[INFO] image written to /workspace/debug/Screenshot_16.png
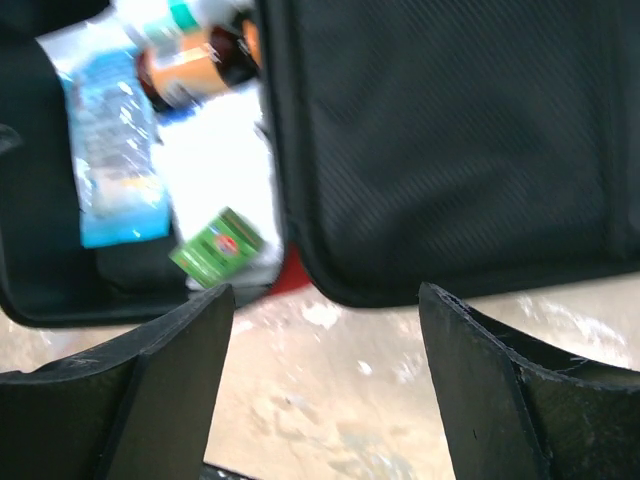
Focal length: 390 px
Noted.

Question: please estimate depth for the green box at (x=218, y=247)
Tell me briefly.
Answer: Looks like 10.0 inches.

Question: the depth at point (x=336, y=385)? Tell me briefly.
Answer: It's 11.2 inches away.

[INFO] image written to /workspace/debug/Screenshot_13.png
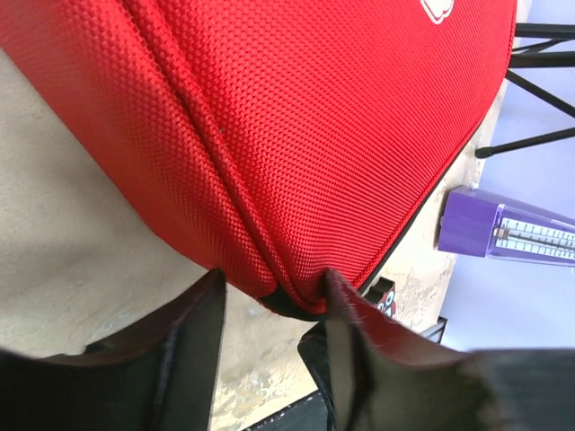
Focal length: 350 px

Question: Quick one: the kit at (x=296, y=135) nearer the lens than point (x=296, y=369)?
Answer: yes

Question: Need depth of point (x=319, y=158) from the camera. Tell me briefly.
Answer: 4.4 inches from the camera.

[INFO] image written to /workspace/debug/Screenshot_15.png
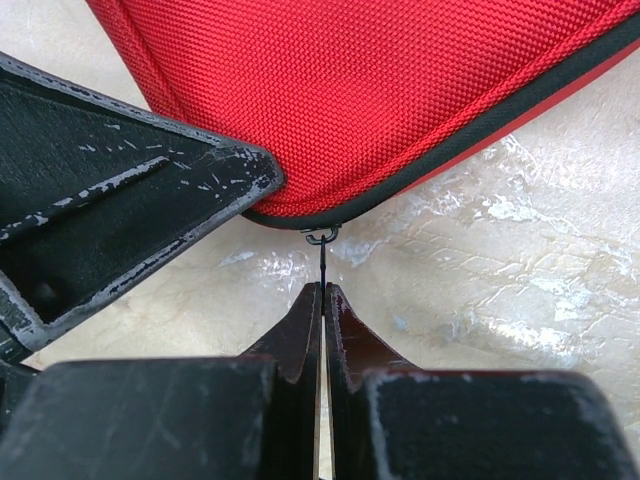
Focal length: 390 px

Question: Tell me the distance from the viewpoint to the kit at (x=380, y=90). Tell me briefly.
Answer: I'd say 4.4 inches.

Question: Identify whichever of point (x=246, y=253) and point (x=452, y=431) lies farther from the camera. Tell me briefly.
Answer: Point (x=246, y=253) sits farther back.

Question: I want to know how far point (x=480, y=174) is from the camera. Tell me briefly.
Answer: Point (x=480, y=174) sits about 7.9 inches away.

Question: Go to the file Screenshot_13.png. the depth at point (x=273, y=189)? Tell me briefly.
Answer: About 4.1 inches.

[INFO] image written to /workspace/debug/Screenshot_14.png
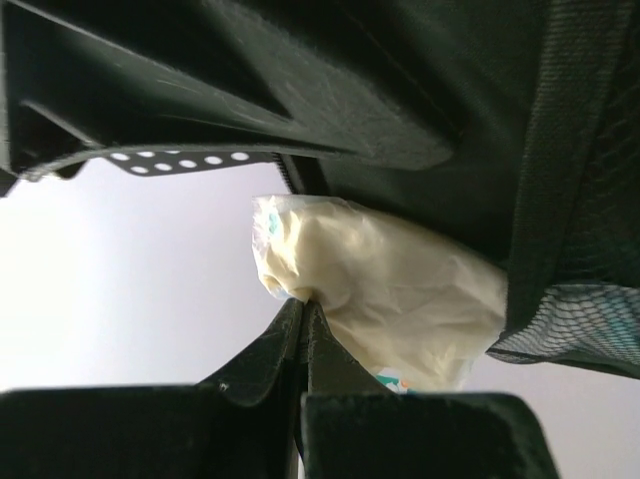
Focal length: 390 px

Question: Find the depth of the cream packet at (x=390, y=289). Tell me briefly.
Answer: Its depth is about 5.3 inches.

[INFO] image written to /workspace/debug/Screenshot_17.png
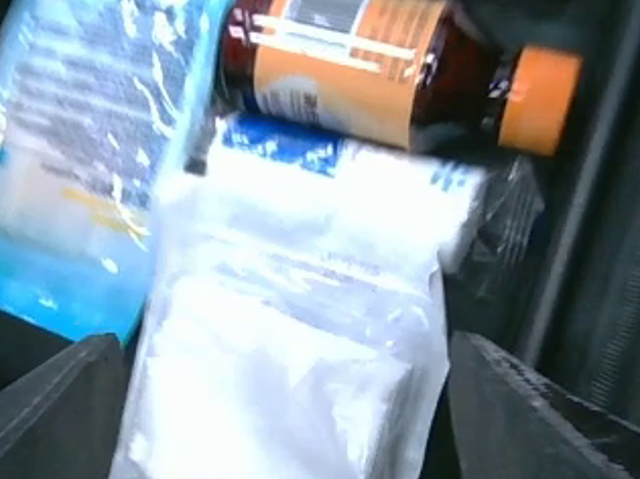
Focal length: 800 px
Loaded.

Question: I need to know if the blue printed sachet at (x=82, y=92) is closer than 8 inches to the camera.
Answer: no

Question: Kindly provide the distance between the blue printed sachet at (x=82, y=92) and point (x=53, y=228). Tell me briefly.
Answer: ~1.9 inches

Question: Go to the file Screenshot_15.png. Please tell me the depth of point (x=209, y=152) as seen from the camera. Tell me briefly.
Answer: The depth is 4.5 inches.

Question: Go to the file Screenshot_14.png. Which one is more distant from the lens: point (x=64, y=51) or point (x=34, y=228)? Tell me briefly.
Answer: Point (x=34, y=228) is the more distant one.

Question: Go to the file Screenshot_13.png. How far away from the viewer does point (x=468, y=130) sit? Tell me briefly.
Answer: Around 7.9 inches.

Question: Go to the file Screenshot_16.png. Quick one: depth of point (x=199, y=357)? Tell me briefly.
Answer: Close to 4.4 inches.

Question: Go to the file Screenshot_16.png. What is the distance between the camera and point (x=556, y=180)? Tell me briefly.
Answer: Somewhere near 7.6 inches.

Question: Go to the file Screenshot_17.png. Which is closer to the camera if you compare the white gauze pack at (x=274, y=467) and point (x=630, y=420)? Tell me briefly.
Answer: Point (x=630, y=420) is the nearer one.

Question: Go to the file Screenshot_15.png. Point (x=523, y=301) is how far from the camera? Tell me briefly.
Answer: Estimated at 8.0 inches.

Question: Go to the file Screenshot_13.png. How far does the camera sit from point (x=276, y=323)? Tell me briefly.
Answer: Close to 11.1 inches.

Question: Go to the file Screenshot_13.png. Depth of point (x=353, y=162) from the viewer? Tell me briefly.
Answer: Point (x=353, y=162) sits about 4.9 inches away.

